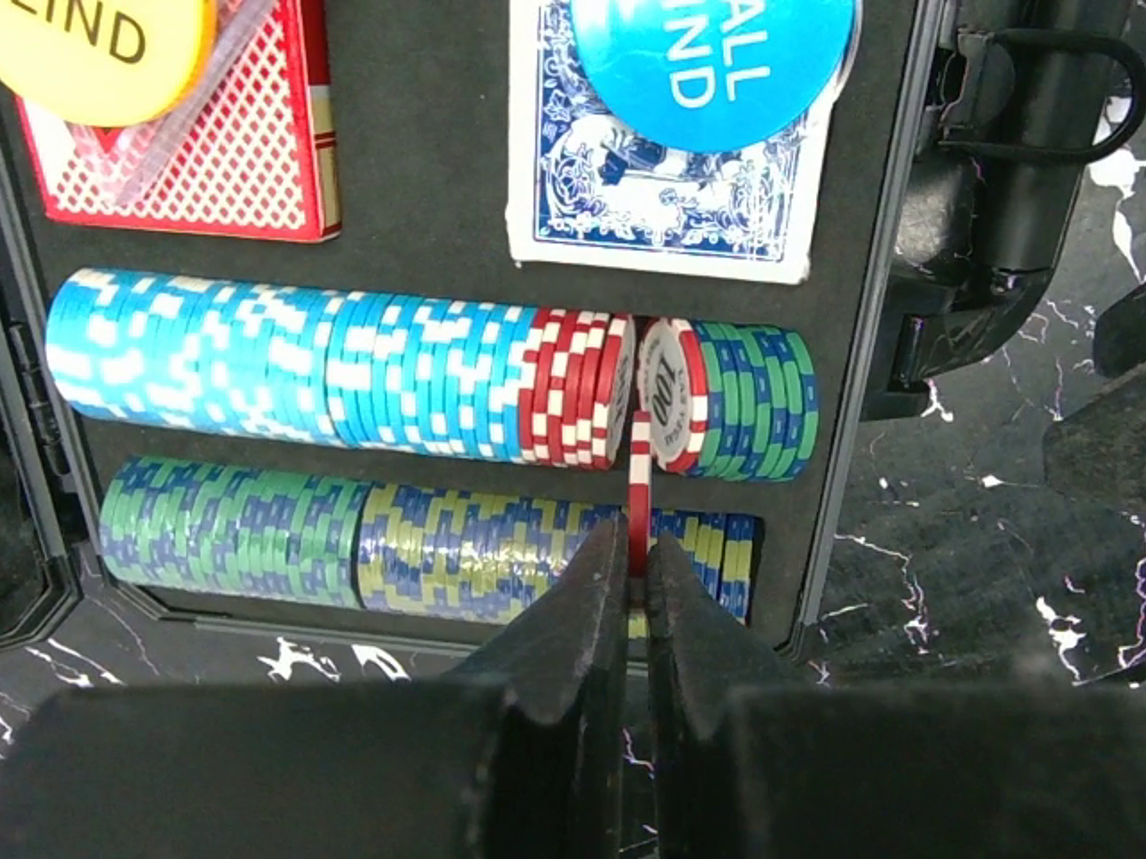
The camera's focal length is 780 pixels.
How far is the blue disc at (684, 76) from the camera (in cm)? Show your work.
Real size ≈ 4.4 cm
Edges: (586, 76), (833, 76)
Apparent size = 833 - 586 = 247 px
Distance = focal length × real size / apparent size = 780 × 4.4 / 247 = 13.9 cm
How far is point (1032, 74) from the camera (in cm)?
18.0
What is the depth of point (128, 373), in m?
0.177
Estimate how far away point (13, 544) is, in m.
0.225
